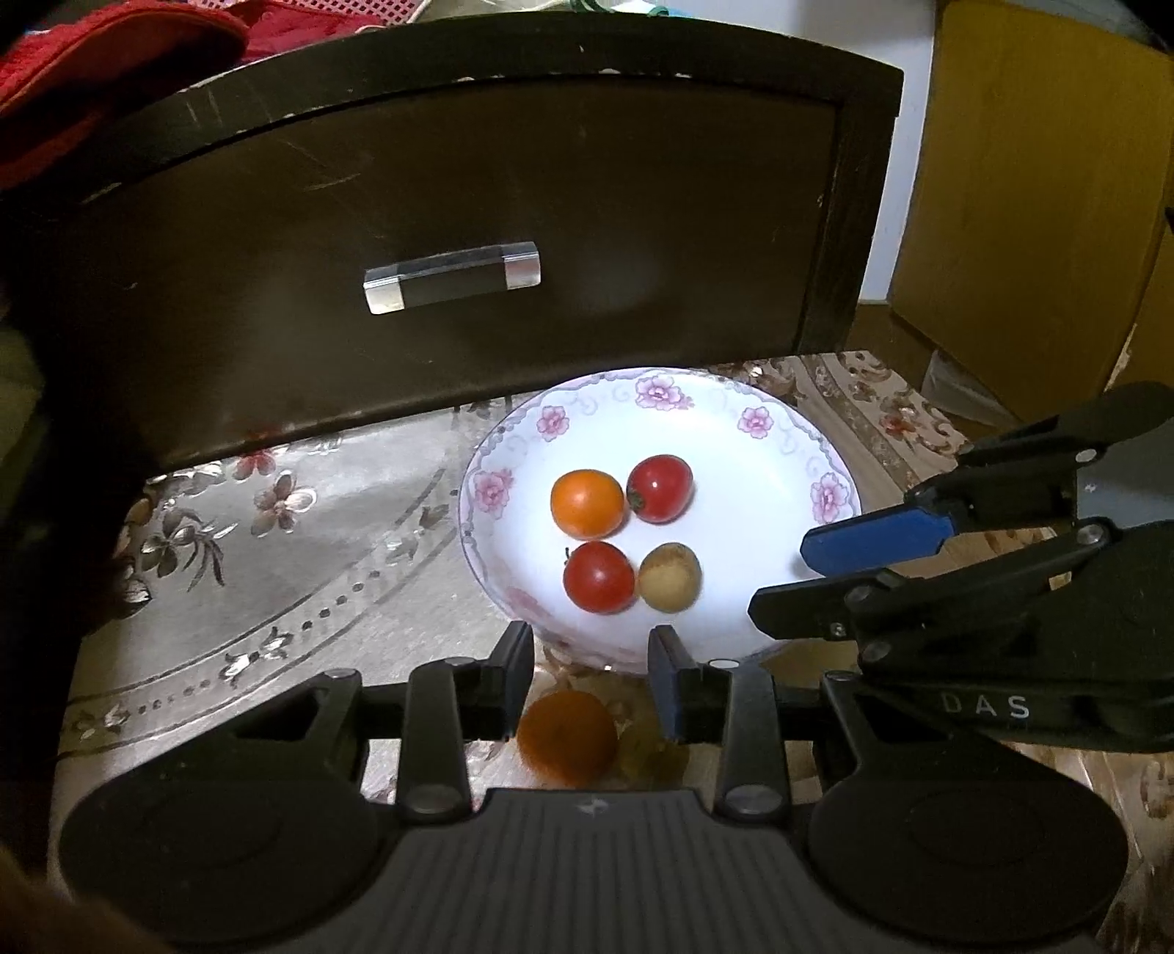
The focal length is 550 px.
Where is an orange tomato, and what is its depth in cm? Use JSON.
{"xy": [588, 503], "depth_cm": 23.7}
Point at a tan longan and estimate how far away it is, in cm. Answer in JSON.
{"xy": [668, 577], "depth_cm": 21.2}
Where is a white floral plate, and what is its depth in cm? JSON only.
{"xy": [771, 448], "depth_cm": 27.4}
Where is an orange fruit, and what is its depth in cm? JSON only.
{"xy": [567, 738], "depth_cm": 17.1}
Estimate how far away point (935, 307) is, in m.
0.703
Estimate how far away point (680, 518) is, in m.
0.259
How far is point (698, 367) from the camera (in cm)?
34.8
